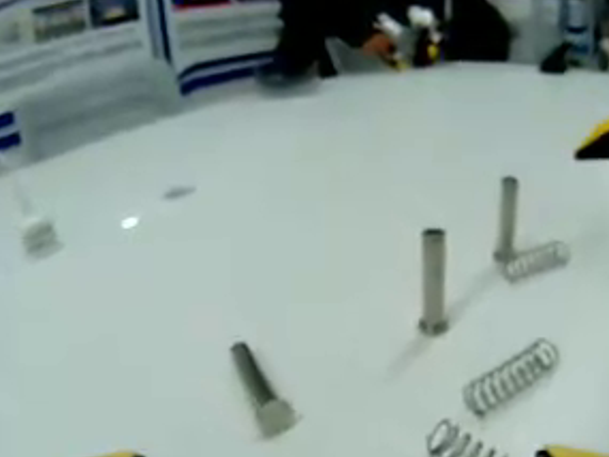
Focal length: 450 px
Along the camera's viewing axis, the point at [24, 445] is 18 centimetres out.
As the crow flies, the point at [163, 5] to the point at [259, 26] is 63 centimetres.
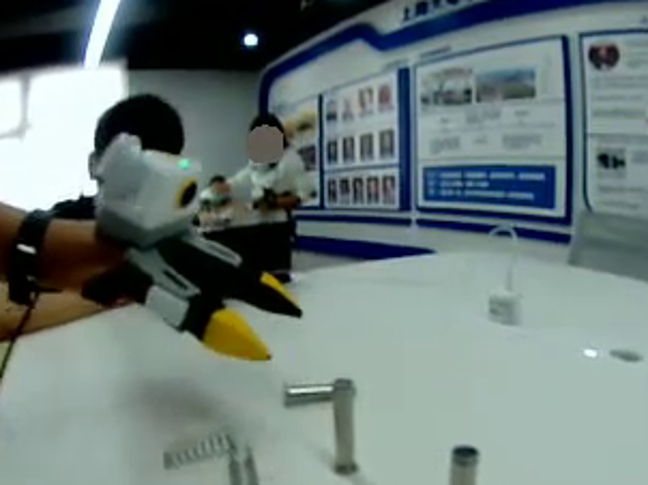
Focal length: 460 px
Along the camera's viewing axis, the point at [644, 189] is 175 centimetres out.
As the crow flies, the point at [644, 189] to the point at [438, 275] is 157 centimetres.
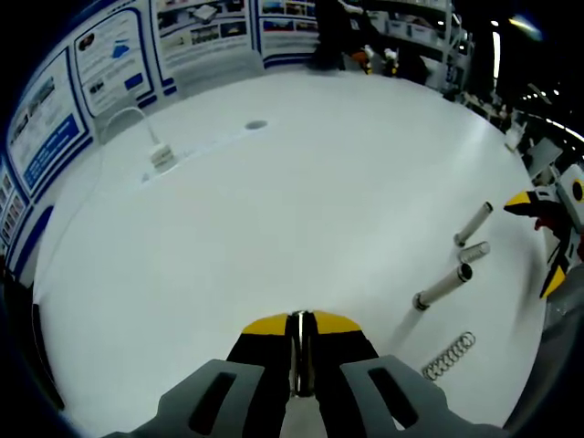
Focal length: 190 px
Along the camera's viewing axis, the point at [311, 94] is 45 centimetres out.
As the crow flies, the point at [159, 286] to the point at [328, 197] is 18 centimetres.
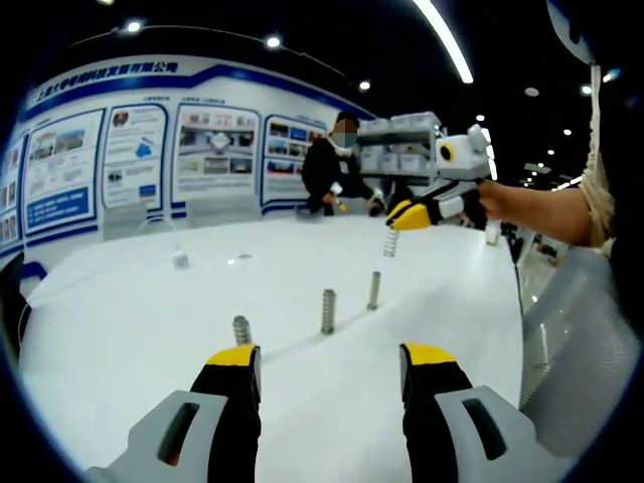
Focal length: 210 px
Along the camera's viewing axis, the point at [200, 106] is 151 centimetres out.
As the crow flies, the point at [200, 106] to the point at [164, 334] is 226 centimetres.
